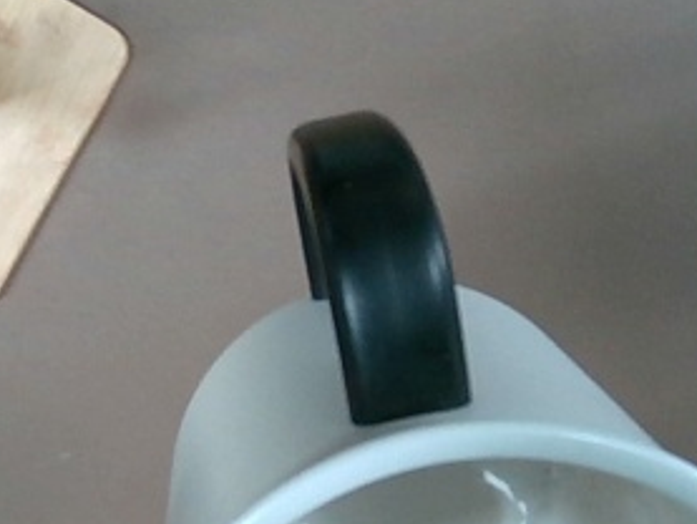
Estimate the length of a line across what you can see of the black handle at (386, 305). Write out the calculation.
True span: about 4.2 cm
Endpoints: (348, 114), (409, 415)
Span in the image = sqrt((409 - 348)^2 + (415 - 114)^2) = 307 px
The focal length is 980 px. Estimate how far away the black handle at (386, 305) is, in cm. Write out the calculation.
Distance = focal length * true span / span in the image = 980 * 4.2 / 307 = 13.4 cm
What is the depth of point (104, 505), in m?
0.529
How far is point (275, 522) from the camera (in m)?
0.123
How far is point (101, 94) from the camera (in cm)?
48.0
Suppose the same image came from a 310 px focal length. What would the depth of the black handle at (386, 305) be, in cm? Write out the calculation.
Distance = focal length * true span / span in the image = 310 * 4.2 / 307 = 4.2 cm
